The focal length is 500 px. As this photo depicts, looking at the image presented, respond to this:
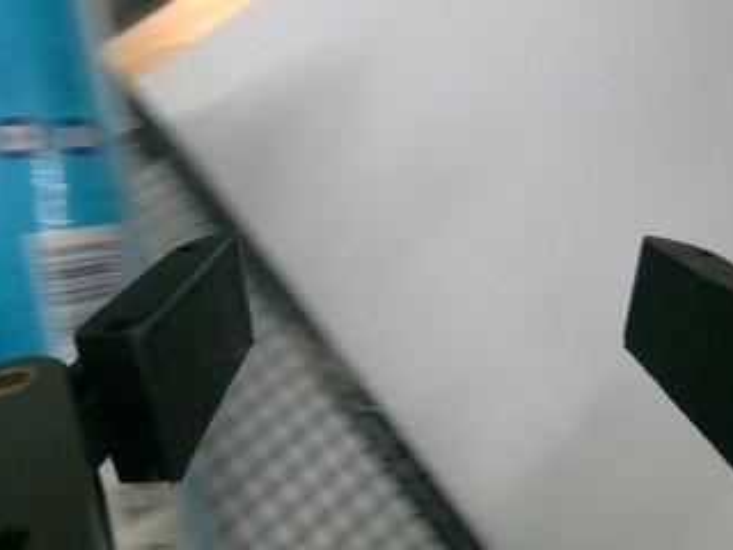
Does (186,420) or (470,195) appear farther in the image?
(470,195)

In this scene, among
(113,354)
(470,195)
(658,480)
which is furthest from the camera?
(470,195)

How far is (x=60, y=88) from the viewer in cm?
16.1

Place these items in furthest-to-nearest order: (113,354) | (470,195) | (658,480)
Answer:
(470,195)
(658,480)
(113,354)

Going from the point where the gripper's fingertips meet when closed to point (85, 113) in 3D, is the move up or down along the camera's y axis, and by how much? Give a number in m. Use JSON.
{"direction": "up", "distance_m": 0.059}

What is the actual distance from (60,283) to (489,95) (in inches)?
9.63

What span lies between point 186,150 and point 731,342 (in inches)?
11.70

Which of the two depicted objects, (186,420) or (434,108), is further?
(434,108)

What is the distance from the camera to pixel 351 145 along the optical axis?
0.29 m

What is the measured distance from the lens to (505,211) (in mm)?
274

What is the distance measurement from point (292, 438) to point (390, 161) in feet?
0.53

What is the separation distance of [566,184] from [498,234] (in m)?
0.05

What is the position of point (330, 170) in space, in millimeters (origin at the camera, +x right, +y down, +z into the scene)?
(-20, -61, 292)

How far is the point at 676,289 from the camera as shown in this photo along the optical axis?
3.32 inches

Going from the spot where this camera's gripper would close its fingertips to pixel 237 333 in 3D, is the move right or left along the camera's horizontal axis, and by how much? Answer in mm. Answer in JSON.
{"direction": "left", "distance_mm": 45}

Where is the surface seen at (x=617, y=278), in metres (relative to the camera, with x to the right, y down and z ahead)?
(0.135, 0.002, 0.257)

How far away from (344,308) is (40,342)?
5.54 inches

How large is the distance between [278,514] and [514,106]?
0.26 metres

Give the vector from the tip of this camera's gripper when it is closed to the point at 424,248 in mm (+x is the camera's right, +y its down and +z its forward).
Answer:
(14, -21, 162)

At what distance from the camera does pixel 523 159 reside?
282 mm

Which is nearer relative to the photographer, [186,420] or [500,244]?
[186,420]

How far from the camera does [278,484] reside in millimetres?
244

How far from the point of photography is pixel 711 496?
22.3cm

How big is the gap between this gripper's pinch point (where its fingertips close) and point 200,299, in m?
0.05

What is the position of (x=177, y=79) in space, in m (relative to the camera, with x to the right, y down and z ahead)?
(-0.119, -0.124, 0.322)

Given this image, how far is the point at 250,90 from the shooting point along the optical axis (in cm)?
31.4

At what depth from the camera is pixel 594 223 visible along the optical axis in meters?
0.27
